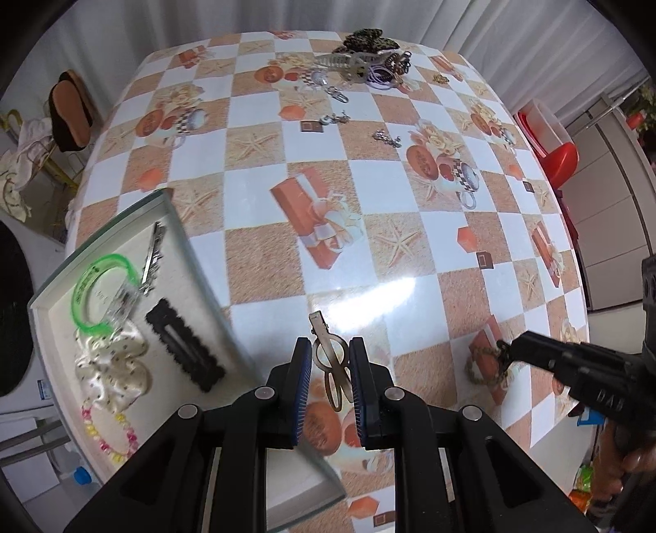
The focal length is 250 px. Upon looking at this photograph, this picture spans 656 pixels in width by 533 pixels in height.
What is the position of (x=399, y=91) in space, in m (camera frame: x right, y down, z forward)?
(0.103, -0.283, 0.292)

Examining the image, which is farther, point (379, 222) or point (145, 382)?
point (379, 222)

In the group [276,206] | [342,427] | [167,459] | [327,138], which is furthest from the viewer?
[327,138]

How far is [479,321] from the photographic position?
0.752 ft

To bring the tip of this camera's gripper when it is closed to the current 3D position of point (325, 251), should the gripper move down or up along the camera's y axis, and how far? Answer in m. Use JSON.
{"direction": "up", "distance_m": 0.060}

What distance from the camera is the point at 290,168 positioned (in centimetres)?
22.9

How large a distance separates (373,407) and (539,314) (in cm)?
31.8

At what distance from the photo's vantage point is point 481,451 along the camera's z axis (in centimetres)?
4.7

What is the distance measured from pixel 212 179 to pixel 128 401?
21.7cm

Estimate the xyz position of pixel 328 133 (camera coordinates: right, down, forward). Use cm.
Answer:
(-0.3, -16.3, 24.7)

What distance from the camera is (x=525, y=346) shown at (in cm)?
14.0

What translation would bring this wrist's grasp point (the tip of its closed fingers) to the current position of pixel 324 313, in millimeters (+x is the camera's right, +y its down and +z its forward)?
(-5, -8, 74)

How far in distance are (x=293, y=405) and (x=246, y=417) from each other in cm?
1.7

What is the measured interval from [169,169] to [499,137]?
1.624 ft

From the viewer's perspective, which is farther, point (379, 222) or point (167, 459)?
point (379, 222)

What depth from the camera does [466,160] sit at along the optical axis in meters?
0.278

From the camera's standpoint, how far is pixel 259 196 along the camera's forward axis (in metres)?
0.217

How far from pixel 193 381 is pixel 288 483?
0.391ft

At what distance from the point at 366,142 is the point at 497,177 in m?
0.202

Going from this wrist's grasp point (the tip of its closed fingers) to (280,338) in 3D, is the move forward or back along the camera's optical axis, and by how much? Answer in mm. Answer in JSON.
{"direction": "forward", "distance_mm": 63}

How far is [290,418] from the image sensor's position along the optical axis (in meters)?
0.070

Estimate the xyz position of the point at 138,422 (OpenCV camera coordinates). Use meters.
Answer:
(-0.167, 0.124, 0.145)

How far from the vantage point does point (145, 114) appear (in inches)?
8.39

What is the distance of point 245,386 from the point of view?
177 millimetres

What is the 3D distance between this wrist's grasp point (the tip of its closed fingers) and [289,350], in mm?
74

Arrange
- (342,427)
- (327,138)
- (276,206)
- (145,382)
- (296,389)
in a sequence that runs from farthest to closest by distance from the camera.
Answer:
1. (327,138)
2. (276,206)
3. (342,427)
4. (145,382)
5. (296,389)

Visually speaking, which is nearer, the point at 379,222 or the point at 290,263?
the point at 290,263
